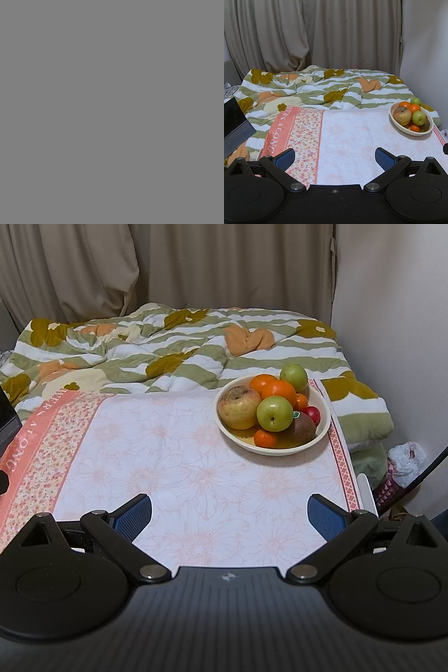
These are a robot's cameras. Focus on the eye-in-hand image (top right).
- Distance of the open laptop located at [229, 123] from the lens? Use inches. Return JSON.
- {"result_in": 27.2}
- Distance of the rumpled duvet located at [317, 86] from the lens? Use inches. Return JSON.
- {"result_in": 43.9}
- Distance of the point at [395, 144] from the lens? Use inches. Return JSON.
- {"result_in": 15.1}
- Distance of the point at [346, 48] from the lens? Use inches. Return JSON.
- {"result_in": 55.9}
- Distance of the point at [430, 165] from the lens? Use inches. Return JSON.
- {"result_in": 3.0}
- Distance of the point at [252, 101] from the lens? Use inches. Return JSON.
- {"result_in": 35.7}
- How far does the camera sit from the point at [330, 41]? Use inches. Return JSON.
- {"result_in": 53.7}
